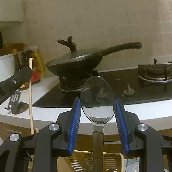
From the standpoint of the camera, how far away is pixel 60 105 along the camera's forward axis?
51.4 cm

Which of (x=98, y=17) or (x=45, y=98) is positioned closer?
(x=45, y=98)

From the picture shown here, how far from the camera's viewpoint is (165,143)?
0.066m

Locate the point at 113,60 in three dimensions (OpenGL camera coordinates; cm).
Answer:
(18.5, 17.4, -87.7)

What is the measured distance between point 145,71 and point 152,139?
586 millimetres

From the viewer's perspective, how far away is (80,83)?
646mm

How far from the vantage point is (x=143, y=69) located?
0.591 m

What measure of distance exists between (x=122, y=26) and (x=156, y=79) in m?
0.451

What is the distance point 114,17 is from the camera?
76.3cm

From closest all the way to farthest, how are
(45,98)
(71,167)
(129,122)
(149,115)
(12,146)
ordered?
(12,146)
(129,122)
(71,167)
(149,115)
(45,98)

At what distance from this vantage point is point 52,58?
0.996 m

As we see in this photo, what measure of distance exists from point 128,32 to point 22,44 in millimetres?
814

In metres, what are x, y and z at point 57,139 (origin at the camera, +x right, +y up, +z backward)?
(-0.018, -0.034, -0.076)

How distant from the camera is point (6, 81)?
127 mm

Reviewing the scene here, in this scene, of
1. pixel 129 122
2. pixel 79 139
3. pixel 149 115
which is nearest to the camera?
pixel 129 122

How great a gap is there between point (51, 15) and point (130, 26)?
589 millimetres

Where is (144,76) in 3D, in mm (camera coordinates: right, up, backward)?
(274, 41, -573)

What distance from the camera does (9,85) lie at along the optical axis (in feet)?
0.423

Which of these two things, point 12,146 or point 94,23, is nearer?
point 12,146

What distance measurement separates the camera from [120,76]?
67.3cm

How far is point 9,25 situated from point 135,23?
988mm

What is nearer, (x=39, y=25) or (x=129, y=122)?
(x=129, y=122)

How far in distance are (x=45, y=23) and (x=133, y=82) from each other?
77.9 centimetres
